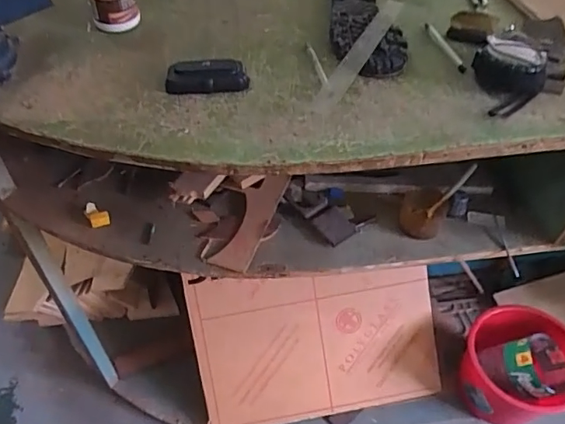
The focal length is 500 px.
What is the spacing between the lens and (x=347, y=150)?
58.5 cm

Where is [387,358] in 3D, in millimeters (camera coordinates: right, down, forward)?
(280, 394, 1358)

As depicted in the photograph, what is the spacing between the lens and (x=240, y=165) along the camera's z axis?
0.567 m

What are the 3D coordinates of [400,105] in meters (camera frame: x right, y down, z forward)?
(0.150, -0.136, 0.654)

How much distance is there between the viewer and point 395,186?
83.8 cm

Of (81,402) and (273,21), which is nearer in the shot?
(273,21)

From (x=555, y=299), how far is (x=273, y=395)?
0.910 metres

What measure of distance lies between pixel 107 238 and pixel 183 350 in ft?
2.557

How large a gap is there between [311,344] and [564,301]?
81.6 centimetres

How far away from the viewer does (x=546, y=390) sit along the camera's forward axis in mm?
1222

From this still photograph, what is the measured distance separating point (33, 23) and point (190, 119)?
330 mm

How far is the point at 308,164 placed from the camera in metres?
0.577

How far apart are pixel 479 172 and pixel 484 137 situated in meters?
0.225

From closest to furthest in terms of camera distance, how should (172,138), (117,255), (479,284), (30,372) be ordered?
(172,138)
(117,255)
(30,372)
(479,284)

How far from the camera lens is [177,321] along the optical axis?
5.047ft

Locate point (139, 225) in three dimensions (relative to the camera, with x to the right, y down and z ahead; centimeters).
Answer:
(-23.2, 2.2, 79.5)

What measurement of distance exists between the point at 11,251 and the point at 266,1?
146.9 centimetres

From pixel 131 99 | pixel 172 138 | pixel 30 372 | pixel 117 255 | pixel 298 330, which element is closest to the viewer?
pixel 172 138

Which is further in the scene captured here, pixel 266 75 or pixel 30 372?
pixel 30 372

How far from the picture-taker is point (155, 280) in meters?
1.508

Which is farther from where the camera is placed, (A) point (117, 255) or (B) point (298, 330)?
(B) point (298, 330)

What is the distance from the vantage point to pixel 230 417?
4.291 ft

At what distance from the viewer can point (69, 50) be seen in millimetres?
733
